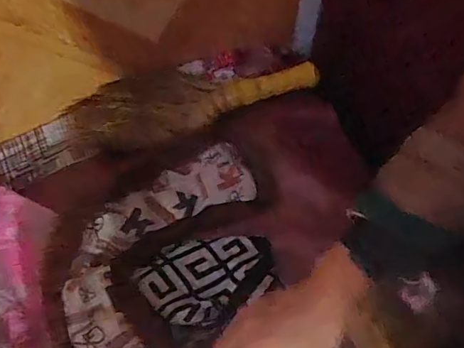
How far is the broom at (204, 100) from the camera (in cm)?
66.6
